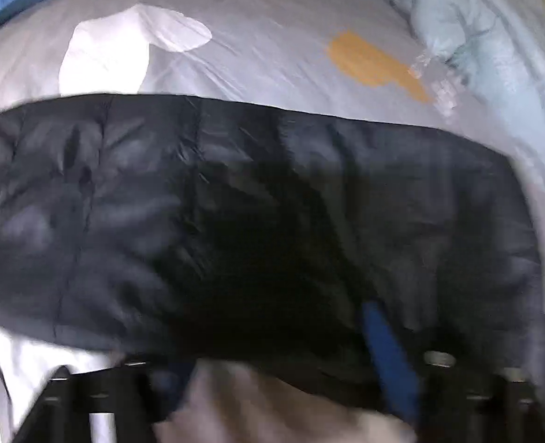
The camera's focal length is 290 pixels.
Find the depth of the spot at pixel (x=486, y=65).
About 0.296 m from the camera.
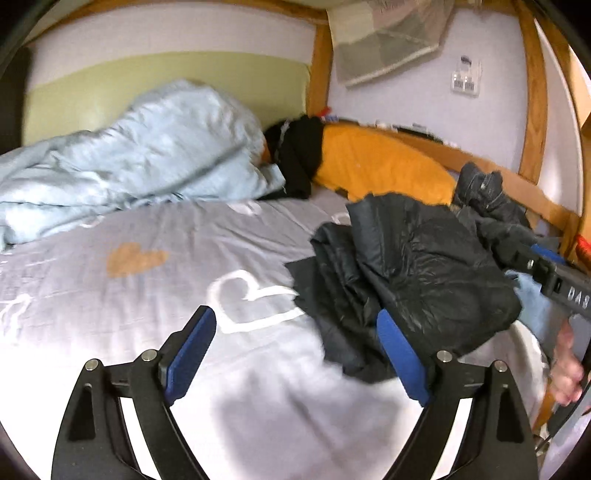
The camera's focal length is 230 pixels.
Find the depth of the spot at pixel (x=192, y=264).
About 0.350 m from the camera.
